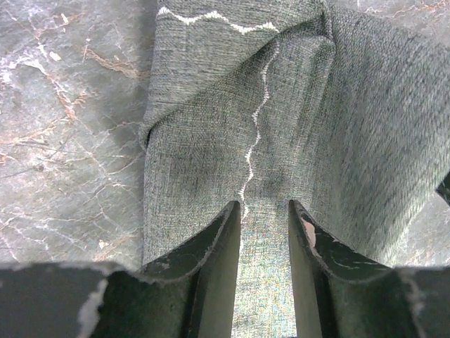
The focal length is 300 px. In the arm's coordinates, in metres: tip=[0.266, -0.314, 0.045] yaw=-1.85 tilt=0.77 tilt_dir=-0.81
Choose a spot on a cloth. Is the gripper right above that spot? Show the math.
Cloth: at (315, 108)
Spot straight below the gripper: (242, 192)
Offset right in the image ≈ 0.039 m
Offset up in the image ≈ 0.046 m
Image right, in the arm's axes = (cos(yaw), sin(yaw)) = (cos(-1.85), sin(-1.85)) = (-0.276, -0.961)
Image up, in the arm's axes = (-sin(yaw), cos(yaw)) = (0.961, -0.276)
Move = offset right × image right + offset up × image up = 0.039 × (-0.276, -0.961) + 0.046 × (0.961, -0.276) = (0.033, -0.050) m
Target = tip + move = (0.266, -0.314) + (0.033, -0.050) = (0.299, -0.364) m
Length of the move = √(0.033² + (-0.050)²) = 0.060 m
Lined up (within 0.02 m)? 0.060 ≥ 0.02, so no
